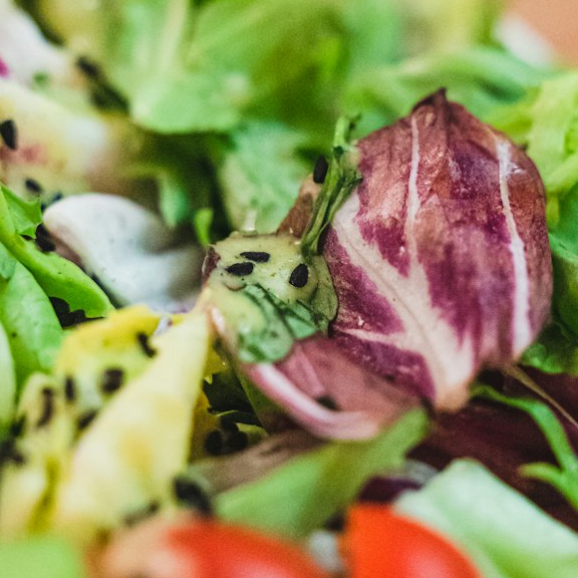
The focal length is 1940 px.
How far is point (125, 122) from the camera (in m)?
0.288
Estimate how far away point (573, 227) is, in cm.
25.7
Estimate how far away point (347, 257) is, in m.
0.237
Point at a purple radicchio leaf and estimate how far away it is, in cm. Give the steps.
Position in the image: (425, 271)
Edge pixels: (342, 433), (496, 134)
Span in pixels = sqrt((496 - 342)^2 + (433 - 134)^2) = 336 px
Real span ≈ 4.0 cm
Depth = focal length * real span / span in pixels = 1940 * 4.0 / 336 = 23.1 cm
